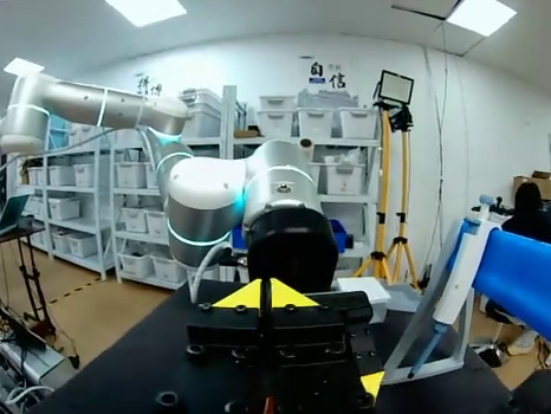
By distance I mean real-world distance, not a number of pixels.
| distance from the point at 421,289 to the point at 127,328 | 8.6 ft |
| distance from the point at 117,213 to the point at 394,88 | 9.3 ft |
| distance from the point at 315,37 to the point at 446,172 | 6.5 ft |
| how much farther the point at 428,238 is than the point at 394,88 | 2.6 ft |
| nearest to cam (the point at 127,328|the point at 315,37) | the point at 127,328 |
